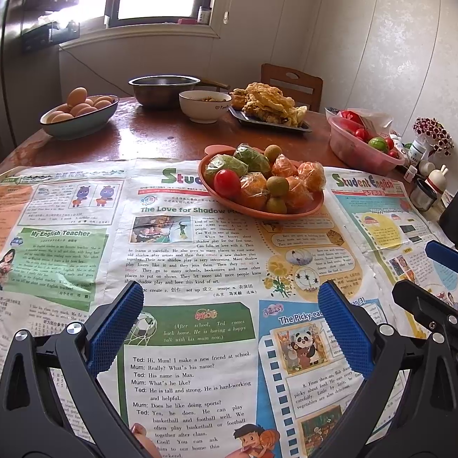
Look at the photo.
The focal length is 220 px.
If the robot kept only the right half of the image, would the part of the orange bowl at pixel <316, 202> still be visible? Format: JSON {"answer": "yes"}
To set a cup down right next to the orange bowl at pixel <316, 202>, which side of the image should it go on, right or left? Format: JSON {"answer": "right"}
